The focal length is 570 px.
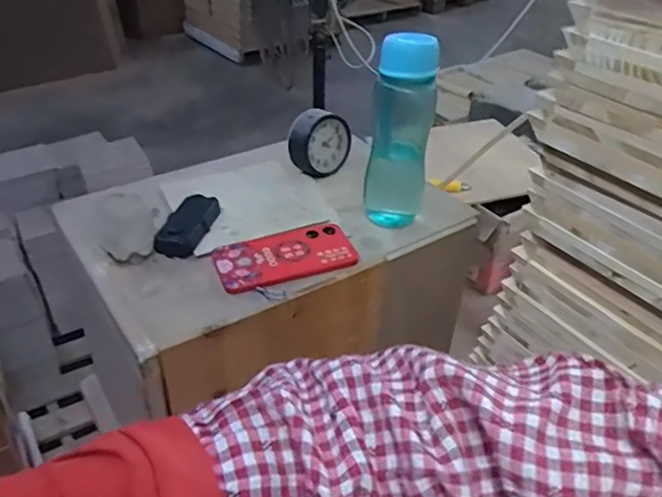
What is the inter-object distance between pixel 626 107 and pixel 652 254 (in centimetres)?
12.0

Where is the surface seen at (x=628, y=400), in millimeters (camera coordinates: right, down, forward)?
(113, 58, 217)

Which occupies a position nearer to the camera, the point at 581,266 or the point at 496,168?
the point at 581,266

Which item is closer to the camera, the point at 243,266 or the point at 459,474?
the point at 459,474

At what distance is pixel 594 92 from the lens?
0.435 m

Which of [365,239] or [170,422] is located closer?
[170,422]

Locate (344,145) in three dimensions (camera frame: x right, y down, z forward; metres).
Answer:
(0.021, -0.159, 0.879)

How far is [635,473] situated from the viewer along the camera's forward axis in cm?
20.5

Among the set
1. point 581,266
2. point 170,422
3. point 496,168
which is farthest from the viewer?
point 496,168

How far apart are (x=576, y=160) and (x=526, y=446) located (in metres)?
0.326

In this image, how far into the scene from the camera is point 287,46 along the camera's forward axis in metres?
1.771

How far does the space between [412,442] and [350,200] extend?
60.8cm

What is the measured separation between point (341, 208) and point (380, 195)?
0.064m

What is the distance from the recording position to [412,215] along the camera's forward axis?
2.550ft

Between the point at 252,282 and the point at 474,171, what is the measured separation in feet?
2.203

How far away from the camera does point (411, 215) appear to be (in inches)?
30.57

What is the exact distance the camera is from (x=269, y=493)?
224 millimetres

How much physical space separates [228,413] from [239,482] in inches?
1.27

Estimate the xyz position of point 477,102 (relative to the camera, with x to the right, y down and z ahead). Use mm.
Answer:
(548, -548, 2137)

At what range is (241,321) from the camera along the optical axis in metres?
0.599

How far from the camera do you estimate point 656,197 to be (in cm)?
42.8

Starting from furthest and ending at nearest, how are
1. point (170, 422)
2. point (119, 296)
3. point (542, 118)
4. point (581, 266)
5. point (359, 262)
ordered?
point (359, 262) → point (119, 296) → point (581, 266) → point (542, 118) → point (170, 422)

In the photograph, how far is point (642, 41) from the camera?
39.8cm
